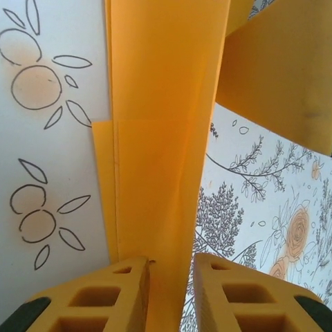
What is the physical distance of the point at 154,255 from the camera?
0.092 m

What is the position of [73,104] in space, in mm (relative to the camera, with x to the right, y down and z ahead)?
(-26, -18, 77)

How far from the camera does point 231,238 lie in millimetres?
139

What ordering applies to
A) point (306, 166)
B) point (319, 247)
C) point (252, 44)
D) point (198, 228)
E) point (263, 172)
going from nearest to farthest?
point (252, 44) < point (198, 228) < point (263, 172) < point (306, 166) < point (319, 247)

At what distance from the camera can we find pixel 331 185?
244 mm

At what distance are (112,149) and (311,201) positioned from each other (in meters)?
0.185

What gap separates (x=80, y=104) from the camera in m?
0.079

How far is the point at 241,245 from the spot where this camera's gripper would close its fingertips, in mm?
67

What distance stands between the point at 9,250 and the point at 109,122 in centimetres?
4.4

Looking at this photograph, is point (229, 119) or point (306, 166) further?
point (306, 166)

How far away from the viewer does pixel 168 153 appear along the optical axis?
86 millimetres

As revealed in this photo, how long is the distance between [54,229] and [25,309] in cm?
2.2

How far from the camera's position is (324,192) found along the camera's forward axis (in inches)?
9.16

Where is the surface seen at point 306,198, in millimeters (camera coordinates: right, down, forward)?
(107, 25, 206)

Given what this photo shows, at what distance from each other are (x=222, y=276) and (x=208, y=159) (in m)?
0.058

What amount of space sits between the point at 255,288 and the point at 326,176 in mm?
201

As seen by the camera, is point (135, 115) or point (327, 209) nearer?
point (135, 115)

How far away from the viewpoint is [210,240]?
0.418 feet

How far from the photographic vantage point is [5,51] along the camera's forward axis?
6.5 centimetres

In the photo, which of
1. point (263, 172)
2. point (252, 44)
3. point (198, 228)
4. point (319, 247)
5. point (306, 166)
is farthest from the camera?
point (319, 247)

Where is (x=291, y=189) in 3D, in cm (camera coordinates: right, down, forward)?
(8.6, 1.6, 18.5)

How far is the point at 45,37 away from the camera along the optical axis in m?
0.071

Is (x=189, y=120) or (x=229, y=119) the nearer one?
(x=189, y=120)

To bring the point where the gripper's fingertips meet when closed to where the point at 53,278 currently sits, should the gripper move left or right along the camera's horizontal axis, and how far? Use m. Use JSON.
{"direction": "left", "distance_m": 0.034}

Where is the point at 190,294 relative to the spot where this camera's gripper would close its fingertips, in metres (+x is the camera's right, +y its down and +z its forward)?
(0.009, 0.022, 0.027)

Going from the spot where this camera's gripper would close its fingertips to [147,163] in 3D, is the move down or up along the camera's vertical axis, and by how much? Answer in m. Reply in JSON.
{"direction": "up", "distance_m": 0.036}
